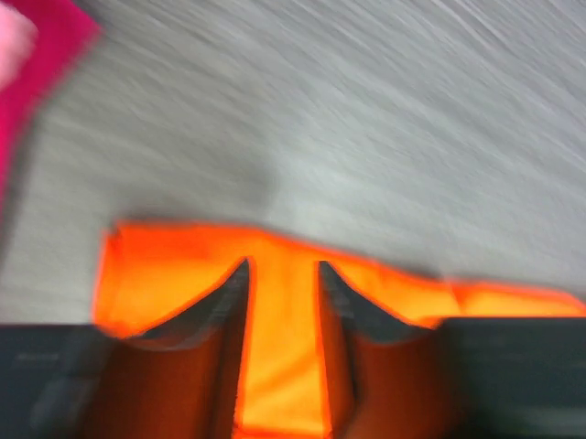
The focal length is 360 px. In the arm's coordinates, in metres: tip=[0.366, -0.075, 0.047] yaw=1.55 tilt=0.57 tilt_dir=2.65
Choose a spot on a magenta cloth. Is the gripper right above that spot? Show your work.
Magenta cloth: at (66, 29)
Where the gripper would land: (265, 232)
Gap right in the picture ≈ -0.071 m
Gap up in the picture ≈ 0.088 m
Picture right, in the arm's axes = (cos(yaw), sin(yaw)) = (cos(1.55), sin(1.55)) = (0.021, 1.000)
Picture up, in the arm's axes = (-sin(yaw), cos(yaw)) = (-1.000, 0.021)
Move = gap right × picture right + gap up × picture up = -0.071 × (0.021, 1.000) + 0.088 × (-1.000, 0.021) = (-0.089, -0.069) m
Target = tip + move = (0.366, -0.075) + (-0.089, -0.069) = (0.277, -0.144) m
Length of the move = √((-0.089)² + (-0.069)²) = 0.113 m
Lined up (within 0.02 m)? 0.113 ≥ 0.02, so no
